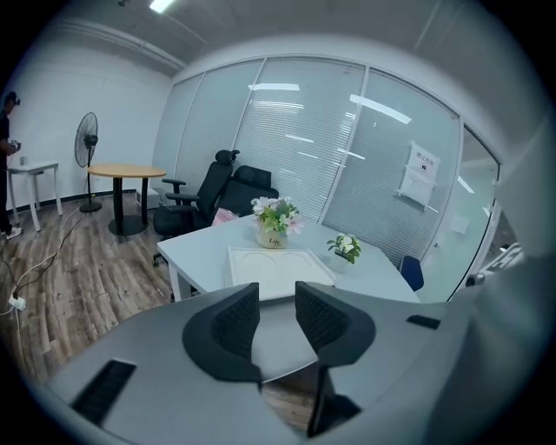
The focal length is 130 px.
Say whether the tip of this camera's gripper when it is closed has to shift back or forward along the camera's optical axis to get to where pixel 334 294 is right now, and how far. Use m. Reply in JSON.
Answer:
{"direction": "back", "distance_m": 0.039}

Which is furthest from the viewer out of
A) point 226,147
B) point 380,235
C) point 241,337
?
point 226,147

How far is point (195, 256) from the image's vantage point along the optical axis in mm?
328

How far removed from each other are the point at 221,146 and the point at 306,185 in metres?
1.076

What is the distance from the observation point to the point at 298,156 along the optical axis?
3.502 feet

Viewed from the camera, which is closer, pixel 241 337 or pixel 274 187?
pixel 241 337

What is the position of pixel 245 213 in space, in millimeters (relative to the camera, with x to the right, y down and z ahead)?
(-264, -65, 1060)

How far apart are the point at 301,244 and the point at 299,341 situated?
0.440 m

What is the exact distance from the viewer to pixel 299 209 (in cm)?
114.8

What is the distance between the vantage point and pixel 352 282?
16.88 inches

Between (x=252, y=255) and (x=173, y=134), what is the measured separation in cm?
259.9

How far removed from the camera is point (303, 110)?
0.963 metres

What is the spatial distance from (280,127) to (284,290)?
130.0cm

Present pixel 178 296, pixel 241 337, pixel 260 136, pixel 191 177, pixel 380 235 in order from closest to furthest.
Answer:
pixel 241 337 < pixel 178 296 < pixel 380 235 < pixel 260 136 < pixel 191 177

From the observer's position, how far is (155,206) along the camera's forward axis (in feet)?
5.953

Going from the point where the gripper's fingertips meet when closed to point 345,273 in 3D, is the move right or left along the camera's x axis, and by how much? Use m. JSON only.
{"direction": "right", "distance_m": 0.263}

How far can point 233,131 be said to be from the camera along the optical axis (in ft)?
4.047

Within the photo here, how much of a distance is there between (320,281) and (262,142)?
4.145ft

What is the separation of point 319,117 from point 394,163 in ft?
2.462

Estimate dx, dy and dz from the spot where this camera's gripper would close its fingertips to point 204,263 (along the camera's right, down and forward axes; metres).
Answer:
(-0.204, 0.061, 0.208)

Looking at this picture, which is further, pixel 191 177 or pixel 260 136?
pixel 191 177

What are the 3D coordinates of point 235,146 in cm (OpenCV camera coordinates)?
(-44.2, -79.5, 125.1)

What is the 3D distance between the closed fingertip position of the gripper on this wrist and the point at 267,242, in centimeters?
37.8

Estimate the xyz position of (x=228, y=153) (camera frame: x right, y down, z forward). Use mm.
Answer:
(-476, -654, 1139)

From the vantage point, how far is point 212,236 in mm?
447

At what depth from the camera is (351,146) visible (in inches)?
36.02

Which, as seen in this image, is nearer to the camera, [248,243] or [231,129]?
[248,243]
